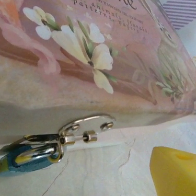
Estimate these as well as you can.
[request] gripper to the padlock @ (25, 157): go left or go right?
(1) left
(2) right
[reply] (1)
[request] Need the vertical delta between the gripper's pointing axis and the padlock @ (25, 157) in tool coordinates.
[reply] up 0.004 m
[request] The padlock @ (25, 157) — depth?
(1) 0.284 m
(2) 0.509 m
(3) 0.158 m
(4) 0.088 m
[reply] (4)
